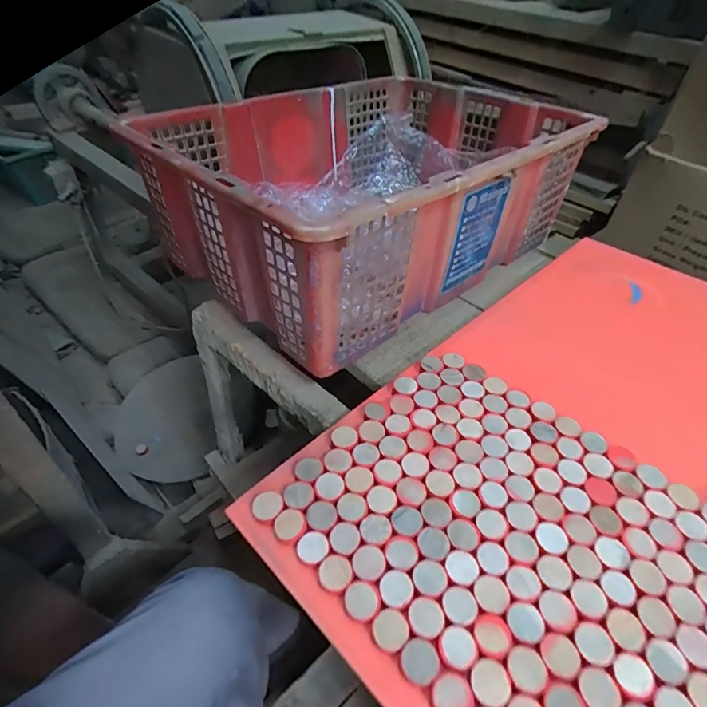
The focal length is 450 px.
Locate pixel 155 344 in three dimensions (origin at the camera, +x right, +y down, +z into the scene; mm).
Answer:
(-561, -26, 1263)

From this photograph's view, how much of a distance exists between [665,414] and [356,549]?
307 mm

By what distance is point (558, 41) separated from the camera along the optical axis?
1.373 meters

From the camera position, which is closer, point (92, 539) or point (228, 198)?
point (228, 198)

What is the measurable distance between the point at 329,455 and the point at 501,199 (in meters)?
0.324

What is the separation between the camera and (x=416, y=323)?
49.9cm

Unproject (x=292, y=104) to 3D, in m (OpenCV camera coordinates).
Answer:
(-0.085, -0.346, 0.619)

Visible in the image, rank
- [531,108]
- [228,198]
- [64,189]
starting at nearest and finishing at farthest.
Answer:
[228,198]
[531,108]
[64,189]

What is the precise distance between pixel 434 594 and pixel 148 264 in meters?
1.380

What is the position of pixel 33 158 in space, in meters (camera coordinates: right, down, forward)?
(-1.207, -0.735, 1.681)

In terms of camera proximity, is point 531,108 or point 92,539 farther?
point 92,539

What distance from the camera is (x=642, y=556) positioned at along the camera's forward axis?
0.299 m

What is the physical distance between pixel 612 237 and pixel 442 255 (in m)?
0.816

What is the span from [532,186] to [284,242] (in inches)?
13.27

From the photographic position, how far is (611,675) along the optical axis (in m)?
0.253

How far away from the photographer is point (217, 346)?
0.532 m

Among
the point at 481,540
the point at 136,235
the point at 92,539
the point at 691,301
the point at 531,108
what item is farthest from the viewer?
the point at 136,235

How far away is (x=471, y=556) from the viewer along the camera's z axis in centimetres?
29.8

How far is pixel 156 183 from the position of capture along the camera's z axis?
0.475 metres

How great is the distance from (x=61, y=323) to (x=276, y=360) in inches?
47.48

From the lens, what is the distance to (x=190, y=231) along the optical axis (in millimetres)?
491

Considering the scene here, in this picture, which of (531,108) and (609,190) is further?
(609,190)

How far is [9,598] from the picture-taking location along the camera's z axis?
20.76 inches
